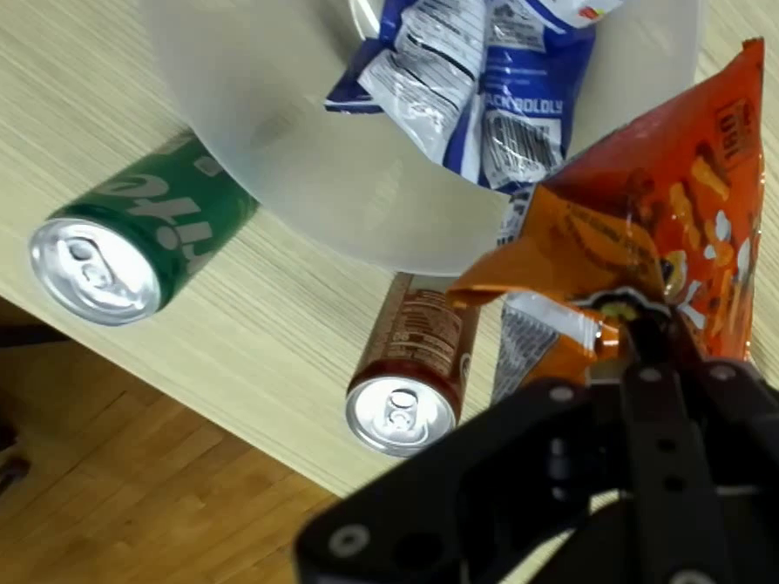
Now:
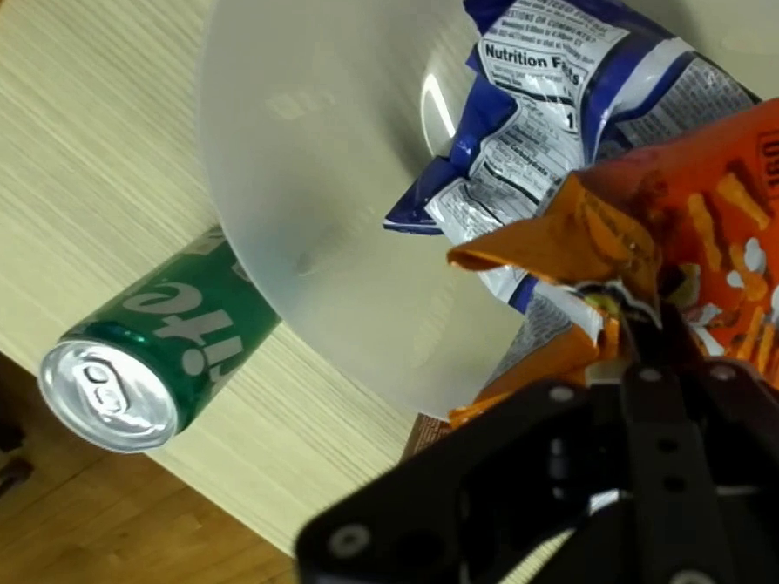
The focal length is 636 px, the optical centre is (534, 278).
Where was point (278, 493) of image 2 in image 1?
[266, 402]
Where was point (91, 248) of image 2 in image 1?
[60, 173]
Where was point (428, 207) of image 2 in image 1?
[361, 80]
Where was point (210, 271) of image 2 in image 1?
[174, 167]
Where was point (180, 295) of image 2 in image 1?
[149, 183]
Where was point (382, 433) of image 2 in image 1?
[355, 330]
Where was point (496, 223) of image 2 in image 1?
[424, 90]
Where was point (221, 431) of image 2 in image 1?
[204, 343]
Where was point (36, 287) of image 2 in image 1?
[13, 218]
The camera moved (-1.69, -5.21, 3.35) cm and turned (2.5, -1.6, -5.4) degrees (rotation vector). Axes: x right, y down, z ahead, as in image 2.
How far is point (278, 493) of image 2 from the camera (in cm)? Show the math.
Match in image 1: (266, 402)
Lens distortion: small
Corrected for the turn = (266, 402) rotated by (-2.5, 1.6, 5.4) degrees = (273, 404)
Disparity in y = 404 - 493 = -89 px
Pixels from centre = 404 - 278 = 126 px
Depth = (focal length * move down - pixels from centre * move ahead) / disparity = (636 * (-5.21) - 126 * 3.35) / (-89) = (-3313.56 - 422.1) / (-89) = -3735.66 / (-89) = 42.0 cm
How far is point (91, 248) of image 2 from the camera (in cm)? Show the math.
Match in image 1: (60, 173)
Lens distortion: small
Corrected for the turn = (60, 173) rotated by (-2.5, 1.6, 5.4) degrees = (101, 161)
Disparity in y = 161 - 248 = -87 px
Pixels from centre = 161 - 278 = -117 px
Depth = (focal length * move down - pixels from centre * move ahead) / disparity = (636 * (-5.21) - (-117) * 3.35) / (-87) = (-3313.56 - (-391.95)) / (-87) = -2921.61 / (-87) = 33.6 cm
